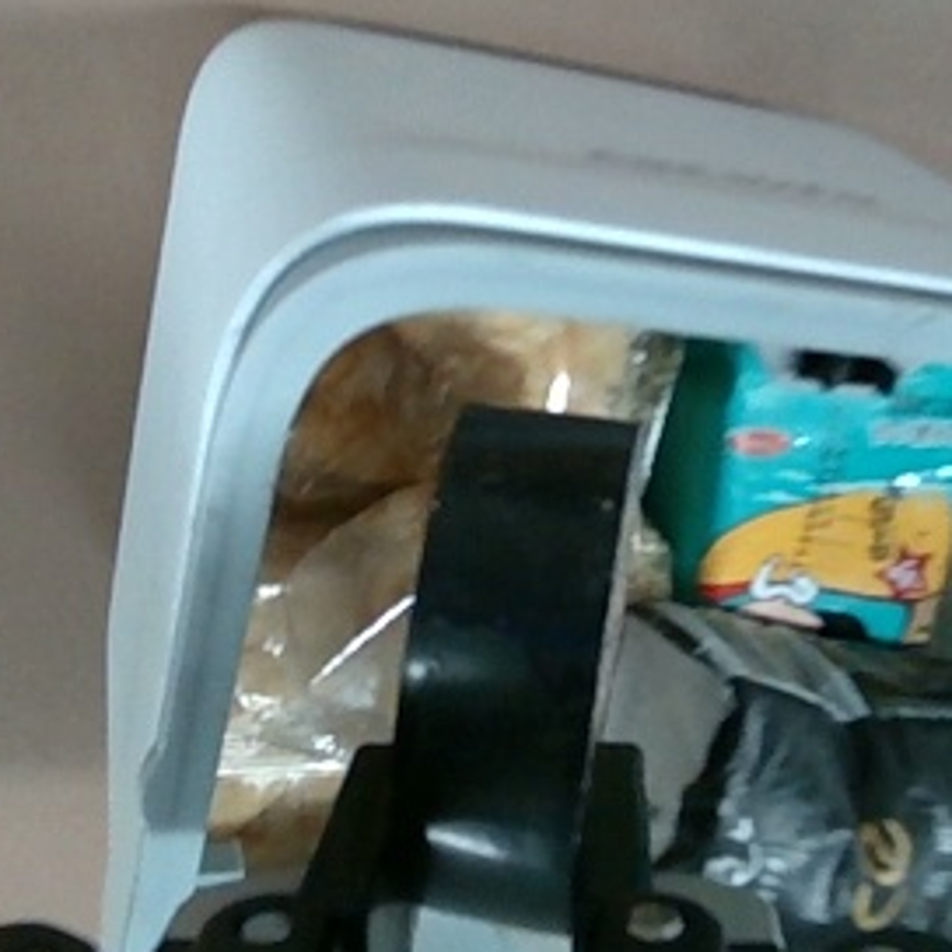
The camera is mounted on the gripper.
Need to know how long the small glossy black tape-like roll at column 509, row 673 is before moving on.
about 2.0 inches
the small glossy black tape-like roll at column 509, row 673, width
about 0.8 inches
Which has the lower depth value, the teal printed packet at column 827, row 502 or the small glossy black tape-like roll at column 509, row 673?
the small glossy black tape-like roll
